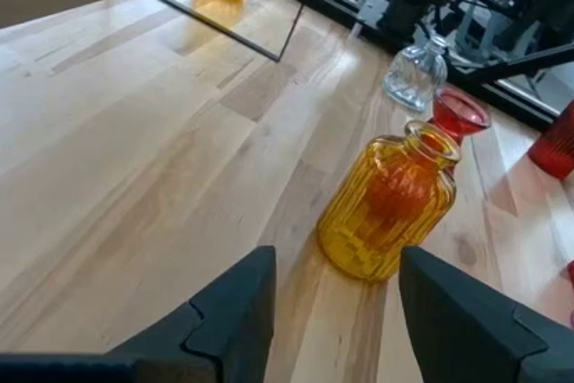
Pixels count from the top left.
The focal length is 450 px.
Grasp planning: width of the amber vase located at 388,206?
59mm.
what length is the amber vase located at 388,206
103mm.
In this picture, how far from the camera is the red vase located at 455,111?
285mm.
